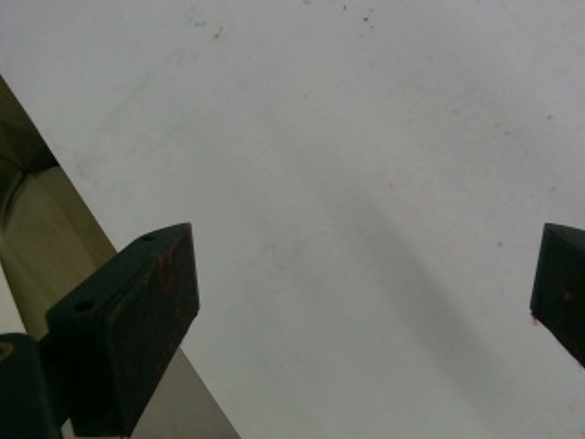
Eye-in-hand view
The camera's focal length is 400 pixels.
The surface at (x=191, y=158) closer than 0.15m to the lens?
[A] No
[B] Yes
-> A
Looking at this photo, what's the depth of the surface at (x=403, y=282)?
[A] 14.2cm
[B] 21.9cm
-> B
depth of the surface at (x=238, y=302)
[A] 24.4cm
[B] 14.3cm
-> A
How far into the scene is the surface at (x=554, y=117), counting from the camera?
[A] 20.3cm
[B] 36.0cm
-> A
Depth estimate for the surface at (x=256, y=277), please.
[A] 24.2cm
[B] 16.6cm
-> A
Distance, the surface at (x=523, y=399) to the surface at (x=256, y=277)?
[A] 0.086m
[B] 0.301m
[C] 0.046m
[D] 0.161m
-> D
